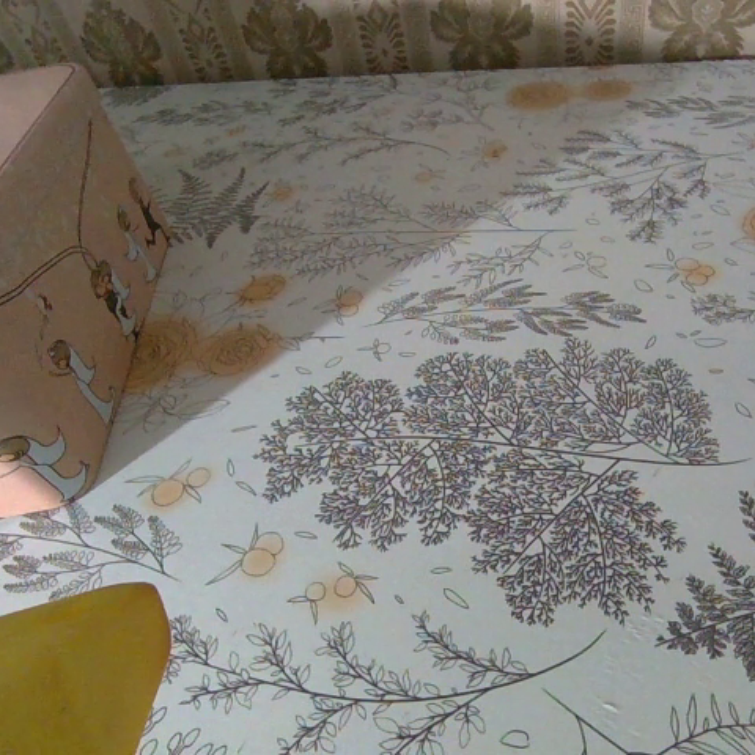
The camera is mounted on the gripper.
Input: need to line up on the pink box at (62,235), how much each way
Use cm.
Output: 14.7cm to the left, then 2.5cm up.
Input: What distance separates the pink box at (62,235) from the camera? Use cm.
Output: Around 22.2cm.
